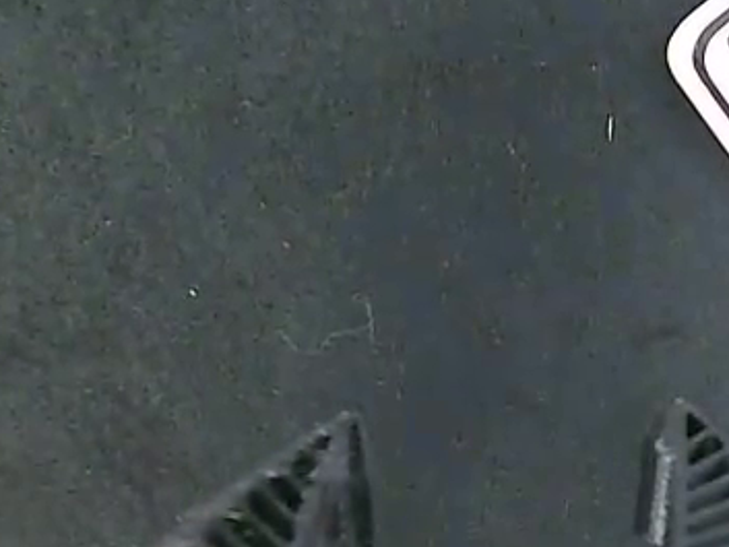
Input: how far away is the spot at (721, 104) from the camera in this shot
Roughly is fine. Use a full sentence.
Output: Looking through the camera, the spot at (721, 104) is about 187 millimeters away.
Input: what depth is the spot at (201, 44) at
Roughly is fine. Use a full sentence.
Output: The spot at (201, 44) has a depth from the camera of 184 millimeters.
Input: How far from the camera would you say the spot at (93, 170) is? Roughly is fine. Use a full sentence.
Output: The image puts the spot at (93, 170) at a depth of 183 millimeters.
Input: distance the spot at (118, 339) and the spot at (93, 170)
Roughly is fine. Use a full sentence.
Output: The estimated distance from the spot at (93, 170) to the spot at (118, 339) is 32 millimeters.
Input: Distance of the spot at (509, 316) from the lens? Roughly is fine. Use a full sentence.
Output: The estimated depth of the spot at (509, 316) from the camera is 188 millimeters.
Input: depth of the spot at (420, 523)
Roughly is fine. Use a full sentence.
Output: The distance from the camera to the spot at (420, 523) is 187 millimeters.
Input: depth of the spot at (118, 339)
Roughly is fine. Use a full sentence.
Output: The z-distance from the camera to the spot at (118, 339) is 183 millimeters.
